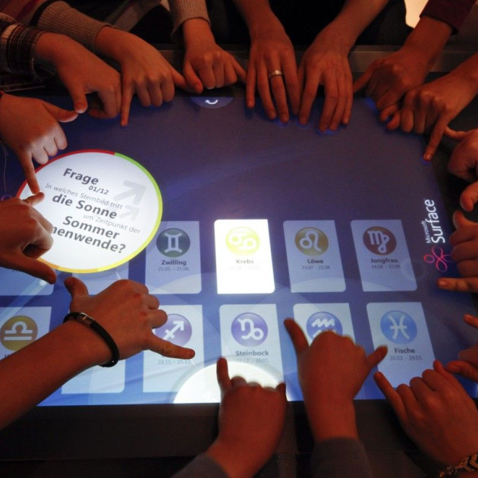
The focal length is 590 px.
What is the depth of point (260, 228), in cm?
74.2
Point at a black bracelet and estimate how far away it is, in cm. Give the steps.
Pixel: (99, 332)
Endpoints: (77, 312), (118, 358)
Size in the image = √((118 - 77)² + (358 - 312)²) = 62 px
Physical size ≈ 6.6 cm
Depth = focal length × physical size / size in the image = 590 × 6.6 / 62 = 62.8 cm
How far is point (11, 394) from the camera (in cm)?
58.2
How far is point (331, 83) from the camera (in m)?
0.836
